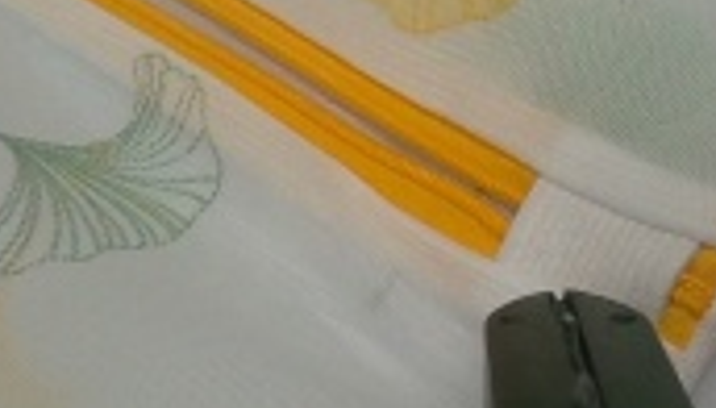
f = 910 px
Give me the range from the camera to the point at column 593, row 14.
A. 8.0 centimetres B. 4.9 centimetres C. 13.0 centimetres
C
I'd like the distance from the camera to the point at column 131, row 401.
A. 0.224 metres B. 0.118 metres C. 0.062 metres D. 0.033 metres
B
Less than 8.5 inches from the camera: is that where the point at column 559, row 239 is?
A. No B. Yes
B
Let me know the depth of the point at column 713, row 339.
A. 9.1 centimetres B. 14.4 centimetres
A
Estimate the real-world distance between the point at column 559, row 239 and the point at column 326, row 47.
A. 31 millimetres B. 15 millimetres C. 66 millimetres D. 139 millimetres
C
